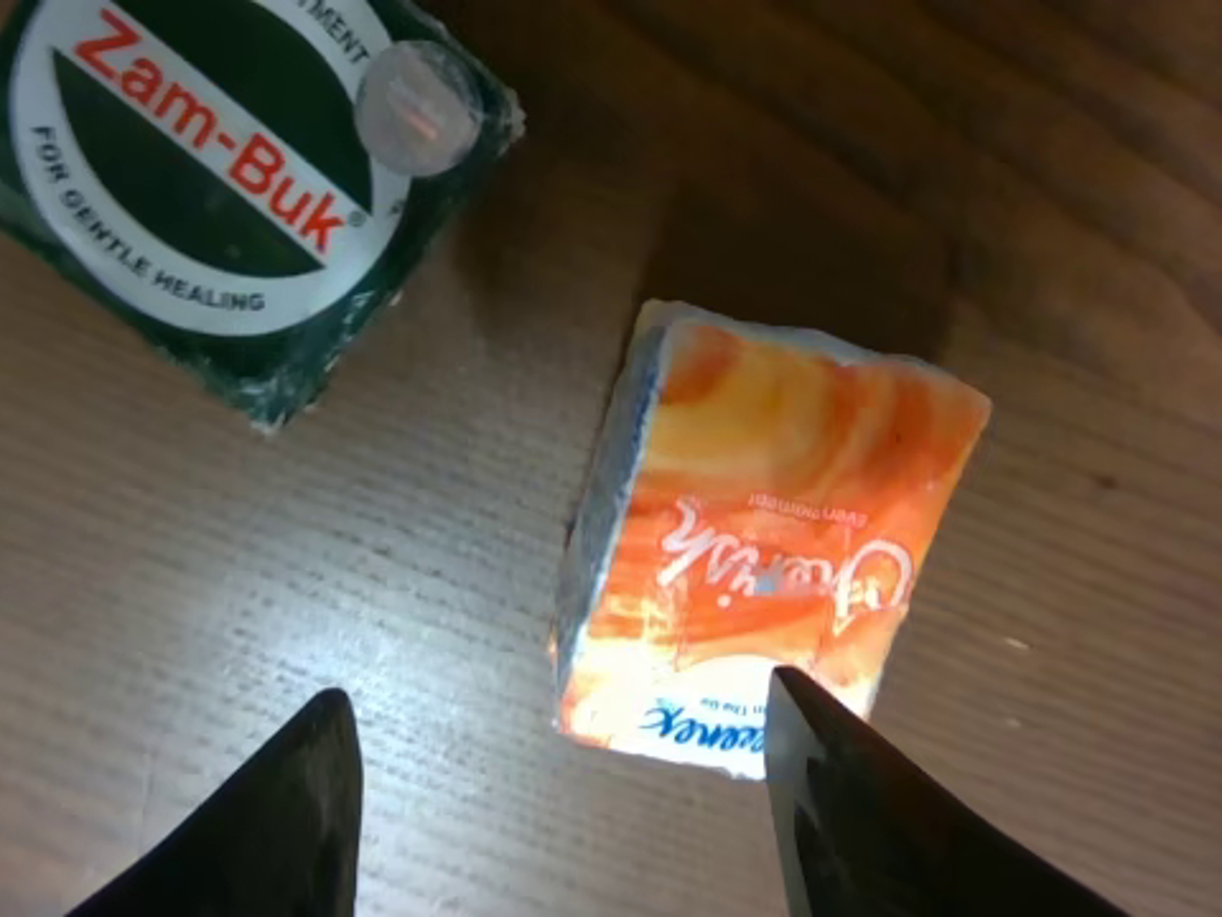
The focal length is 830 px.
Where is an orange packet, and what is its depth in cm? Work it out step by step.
Pixel: (785, 447)
Edges: (584, 501), (908, 599)
Span in the image = √((908 − 584)² + (599 − 501)²) = 338 px
Physical span ≈ 5.4 cm
Depth = focal length × physical span / span in the image = 830 × 5.4 / 338 = 13.3 cm
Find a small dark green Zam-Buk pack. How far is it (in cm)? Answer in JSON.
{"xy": [230, 151], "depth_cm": 11.7}
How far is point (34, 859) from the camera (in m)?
0.177
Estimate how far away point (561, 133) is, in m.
0.140
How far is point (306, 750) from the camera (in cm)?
8.0
